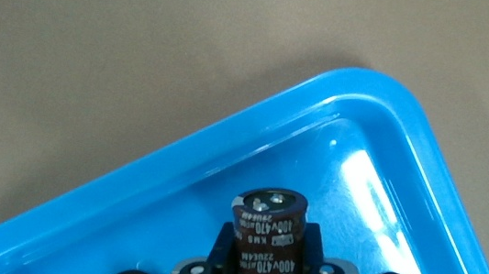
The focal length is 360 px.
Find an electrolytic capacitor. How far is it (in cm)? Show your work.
Location: (270, 214)
Edge pixels: (238, 263), (302, 263)
Apparent span = 302 − 238 = 64 px
Physical span ≈ 2.3 cm
Depth = focal length × physical span ÷ apparent span = 360 × 2.3 ÷ 64 = 12.9 cm
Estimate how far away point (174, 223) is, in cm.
18.2
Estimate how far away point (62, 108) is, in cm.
17.9
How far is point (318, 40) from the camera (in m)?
0.18
